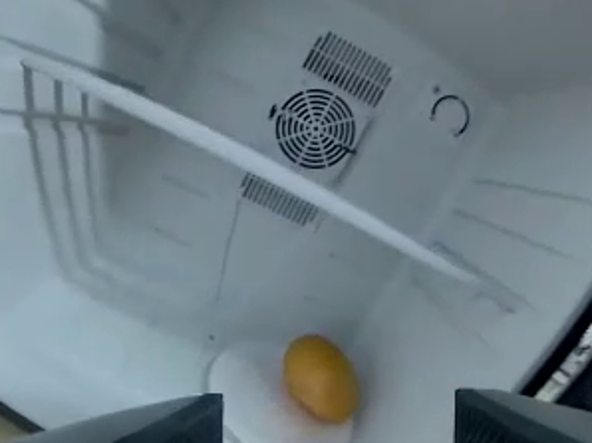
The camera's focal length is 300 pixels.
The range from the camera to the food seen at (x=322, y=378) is 272 mm.
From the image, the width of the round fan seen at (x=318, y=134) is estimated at 76 mm.
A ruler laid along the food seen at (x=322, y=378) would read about 95 mm.
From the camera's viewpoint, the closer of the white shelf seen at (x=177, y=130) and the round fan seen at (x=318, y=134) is the white shelf.
